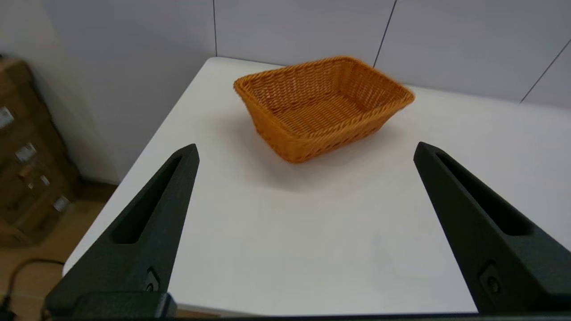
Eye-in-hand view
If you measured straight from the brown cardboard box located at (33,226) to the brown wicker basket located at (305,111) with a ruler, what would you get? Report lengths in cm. Roughly 104.5 centimetres.
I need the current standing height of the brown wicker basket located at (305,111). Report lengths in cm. Roughly 8.9 centimetres.
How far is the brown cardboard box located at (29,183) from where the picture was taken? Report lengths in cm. Roughly 92.8 centimetres.
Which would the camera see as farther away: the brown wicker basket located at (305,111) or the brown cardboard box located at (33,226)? The brown cardboard box.
